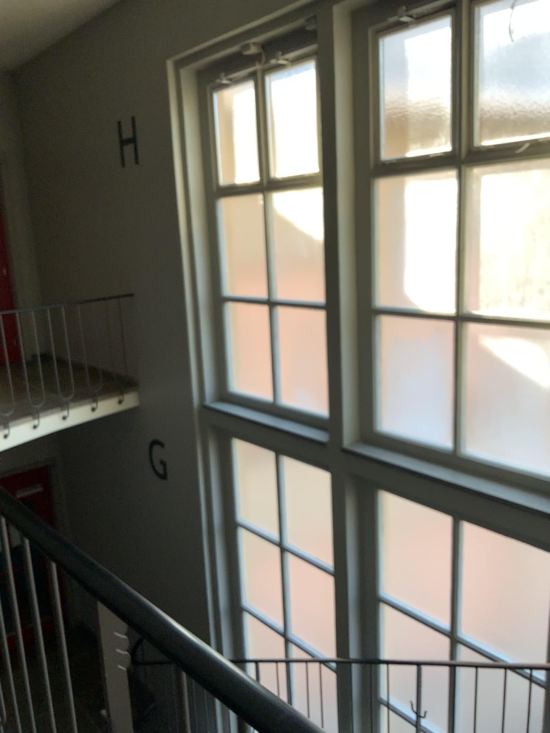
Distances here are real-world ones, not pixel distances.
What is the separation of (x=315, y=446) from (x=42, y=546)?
3.31m

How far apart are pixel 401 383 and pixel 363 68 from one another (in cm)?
197

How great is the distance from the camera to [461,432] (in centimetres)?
366

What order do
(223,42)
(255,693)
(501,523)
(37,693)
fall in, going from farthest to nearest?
(223,42) → (501,523) → (37,693) → (255,693)

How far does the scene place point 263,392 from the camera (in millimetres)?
4855

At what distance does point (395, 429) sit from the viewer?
417 centimetres

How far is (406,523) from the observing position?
4441mm

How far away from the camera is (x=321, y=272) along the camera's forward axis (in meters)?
4.20

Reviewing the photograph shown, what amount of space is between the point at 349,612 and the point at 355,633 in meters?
0.15

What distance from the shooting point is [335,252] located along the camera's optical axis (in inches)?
155

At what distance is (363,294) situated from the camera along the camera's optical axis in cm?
397

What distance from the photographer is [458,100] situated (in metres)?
3.26

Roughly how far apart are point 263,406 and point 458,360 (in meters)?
1.76

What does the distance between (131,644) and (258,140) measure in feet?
13.4

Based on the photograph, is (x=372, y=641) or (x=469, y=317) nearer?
(x=469, y=317)

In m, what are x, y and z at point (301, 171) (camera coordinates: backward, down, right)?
(-4.35, -1.36, 0.17)

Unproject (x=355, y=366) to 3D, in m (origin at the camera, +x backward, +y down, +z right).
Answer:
(-4.07, 0.01, 0.52)

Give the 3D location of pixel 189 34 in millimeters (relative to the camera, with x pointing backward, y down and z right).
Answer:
(-4504, -2410, -636)

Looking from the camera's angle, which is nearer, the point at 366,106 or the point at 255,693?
the point at 255,693

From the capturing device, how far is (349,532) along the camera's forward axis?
4375 mm

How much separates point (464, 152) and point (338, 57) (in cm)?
100

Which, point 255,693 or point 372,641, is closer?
point 255,693

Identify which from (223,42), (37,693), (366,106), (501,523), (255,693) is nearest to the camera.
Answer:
(255,693)
